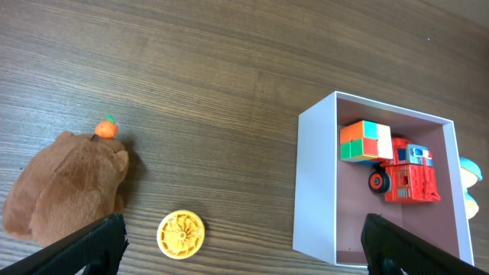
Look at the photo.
Centring the red toy truck horizontally in the photo means moving it to the left.
If the yellow disc were picked up and set down at the red toy truck, it would have traveled across the image to the right.
Seen from the camera, the offset of the brown plush bear at (62,197) from the yellow disc at (180,233) is 78 millimeters to the left, 56 millimeters up and 71 millimeters back.
In terms of distance from the viewer, the brown plush bear is, compared with the multicoloured two-by-two puzzle cube at (365,140), closer.
Best lateral move for the gripper to clear the multicoloured two-by-two puzzle cube at (365,140): left.
Looking at the image, the yellow disc is positioned relative to the multicoloured two-by-two puzzle cube at (365,140) in this vertical direction: down.
Relative to the red toy truck, the brown plush bear in camera depth is closer.
Sliding the yellow disc over to the red toy truck would move it in the image in this vertical direction: up.
